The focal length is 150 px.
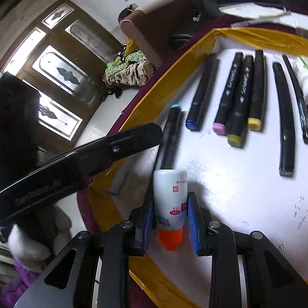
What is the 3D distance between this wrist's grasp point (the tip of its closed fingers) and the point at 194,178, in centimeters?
3.0

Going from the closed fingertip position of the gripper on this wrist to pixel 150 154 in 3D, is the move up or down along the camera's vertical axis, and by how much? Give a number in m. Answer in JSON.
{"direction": "up", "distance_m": 0.042}

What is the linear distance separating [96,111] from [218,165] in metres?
2.931

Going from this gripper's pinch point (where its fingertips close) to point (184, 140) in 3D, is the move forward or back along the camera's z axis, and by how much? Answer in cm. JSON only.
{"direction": "forward", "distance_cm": 2.5}

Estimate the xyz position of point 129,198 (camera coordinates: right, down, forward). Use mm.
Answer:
(-29, 52, 164)

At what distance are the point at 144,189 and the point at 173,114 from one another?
9.2cm

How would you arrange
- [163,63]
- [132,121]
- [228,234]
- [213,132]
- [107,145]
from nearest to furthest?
[228,234]
[107,145]
[213,132]
[132,121]
[163,63]

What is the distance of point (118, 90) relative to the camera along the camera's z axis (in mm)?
2223

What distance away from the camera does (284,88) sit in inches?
3.60

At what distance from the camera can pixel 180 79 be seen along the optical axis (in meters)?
0.176

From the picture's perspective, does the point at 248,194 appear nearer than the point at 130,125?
Yes

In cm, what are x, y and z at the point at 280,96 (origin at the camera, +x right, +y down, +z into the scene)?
(12.1, -5.9, 9.4)

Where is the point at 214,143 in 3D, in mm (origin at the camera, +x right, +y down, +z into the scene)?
(57, -11, 130)

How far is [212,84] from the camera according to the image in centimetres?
16.1

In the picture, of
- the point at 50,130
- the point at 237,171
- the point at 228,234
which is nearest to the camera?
the point at 228,234

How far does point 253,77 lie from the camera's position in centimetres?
11.8

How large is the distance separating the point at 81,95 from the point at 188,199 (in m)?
2.902

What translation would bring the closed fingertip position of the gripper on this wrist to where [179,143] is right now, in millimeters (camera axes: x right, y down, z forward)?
(14, -54, 28)

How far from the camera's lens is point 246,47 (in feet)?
0.480

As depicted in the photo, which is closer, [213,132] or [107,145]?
[107,145]

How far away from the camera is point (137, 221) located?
0.266 ft

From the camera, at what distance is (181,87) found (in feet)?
0.600

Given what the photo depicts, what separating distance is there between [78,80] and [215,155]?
9.525ft

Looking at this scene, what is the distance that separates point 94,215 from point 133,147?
0.282ft

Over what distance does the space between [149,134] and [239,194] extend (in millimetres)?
84

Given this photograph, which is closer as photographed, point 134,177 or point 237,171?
point 237,171

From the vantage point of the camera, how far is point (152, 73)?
1.307 m
